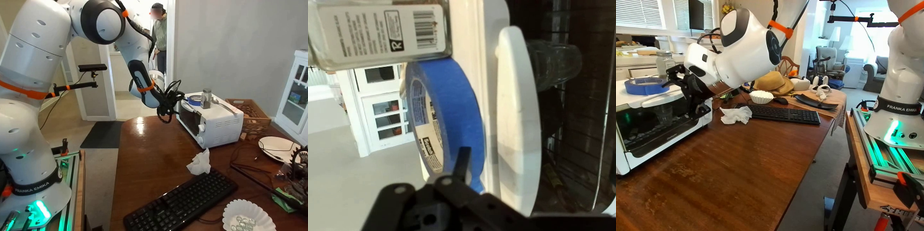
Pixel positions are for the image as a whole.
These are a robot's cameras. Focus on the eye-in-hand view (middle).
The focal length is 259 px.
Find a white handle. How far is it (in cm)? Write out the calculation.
Location: (519, 120)
Endpoints: (495, 120), (539, 121)
Apparent size = sqrt((539 - 495)^2 + (121 - 120)^2) = 44 px
Real size: about 2.7 cm
Distance = focal length * real size / apparent size = 259 * 2.7 / 44 = 15.9 cm
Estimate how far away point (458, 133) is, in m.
0.167
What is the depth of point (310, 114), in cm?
203.0
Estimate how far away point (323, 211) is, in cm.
161.7
